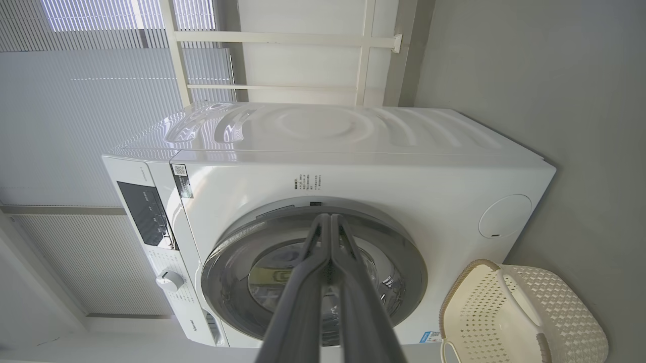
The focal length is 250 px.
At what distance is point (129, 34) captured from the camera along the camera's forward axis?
984 millimetres

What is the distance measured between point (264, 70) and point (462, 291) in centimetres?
104.1

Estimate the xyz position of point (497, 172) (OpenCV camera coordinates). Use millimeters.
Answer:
(288, -14, 397)

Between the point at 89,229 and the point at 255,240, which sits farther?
the point at 89,229

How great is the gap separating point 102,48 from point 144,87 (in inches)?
8.51

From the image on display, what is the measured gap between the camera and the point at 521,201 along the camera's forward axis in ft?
1.41

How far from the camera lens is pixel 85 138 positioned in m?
1.19

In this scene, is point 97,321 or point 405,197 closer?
point 405,197

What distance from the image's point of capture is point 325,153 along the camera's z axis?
0.42 meters

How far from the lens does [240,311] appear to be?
0.52m

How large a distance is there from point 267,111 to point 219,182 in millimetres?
260

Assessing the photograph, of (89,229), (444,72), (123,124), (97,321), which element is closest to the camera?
(444,72)

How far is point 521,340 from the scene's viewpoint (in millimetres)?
511

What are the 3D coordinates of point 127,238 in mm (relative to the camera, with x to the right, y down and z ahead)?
(-1229, 363, 1526)

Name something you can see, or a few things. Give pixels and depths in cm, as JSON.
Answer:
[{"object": "basket", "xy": [454, 302], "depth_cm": 54.2}, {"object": "control panel", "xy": [147, 212], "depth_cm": 43.1}, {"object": "knob", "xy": [169, 280], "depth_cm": 50.9}]

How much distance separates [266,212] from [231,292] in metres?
0.21

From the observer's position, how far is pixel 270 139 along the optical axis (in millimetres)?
453

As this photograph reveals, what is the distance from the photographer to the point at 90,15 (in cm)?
94.2
